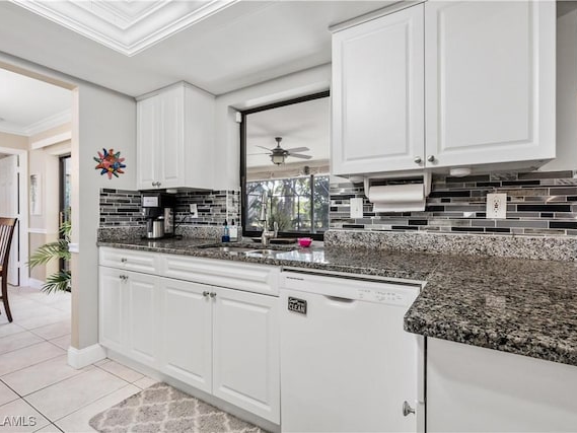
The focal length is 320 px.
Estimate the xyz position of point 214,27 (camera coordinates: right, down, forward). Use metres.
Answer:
(-0.41, -1.05, 1.80)

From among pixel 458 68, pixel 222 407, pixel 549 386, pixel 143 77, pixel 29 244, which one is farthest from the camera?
pixel 29 244

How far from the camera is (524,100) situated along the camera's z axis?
1321 mm

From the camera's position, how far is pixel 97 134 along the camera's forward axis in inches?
102

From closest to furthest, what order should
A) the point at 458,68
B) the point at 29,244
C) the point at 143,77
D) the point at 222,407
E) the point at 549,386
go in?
the point at 549,386, the point at 458,68, the point at 222,407, the point at 143,77, the point at 29,244

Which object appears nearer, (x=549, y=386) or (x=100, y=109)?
(x=549, y=386)

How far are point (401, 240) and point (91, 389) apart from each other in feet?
7.17

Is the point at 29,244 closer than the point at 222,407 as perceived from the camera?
No

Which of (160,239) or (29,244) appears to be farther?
(29,244)

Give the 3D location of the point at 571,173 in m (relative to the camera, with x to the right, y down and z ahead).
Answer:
(1.33, -0.20, 1.51)

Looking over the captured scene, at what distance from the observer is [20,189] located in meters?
4.90

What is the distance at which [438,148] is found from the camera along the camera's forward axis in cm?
151

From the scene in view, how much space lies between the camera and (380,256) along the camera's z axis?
167cm

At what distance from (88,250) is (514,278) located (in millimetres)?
2716

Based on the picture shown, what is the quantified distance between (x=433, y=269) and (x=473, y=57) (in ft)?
3.11

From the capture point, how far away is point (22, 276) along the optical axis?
4.96 meters

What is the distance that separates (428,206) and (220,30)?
155 centimetres

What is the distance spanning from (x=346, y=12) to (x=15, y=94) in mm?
3748

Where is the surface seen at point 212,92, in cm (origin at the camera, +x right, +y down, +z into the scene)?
(-64, -105, 273)

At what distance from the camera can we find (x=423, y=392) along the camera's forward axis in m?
0.69

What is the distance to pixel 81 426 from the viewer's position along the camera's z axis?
1738 mm

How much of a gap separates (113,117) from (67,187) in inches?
109

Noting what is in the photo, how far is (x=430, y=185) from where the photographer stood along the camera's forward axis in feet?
5.79
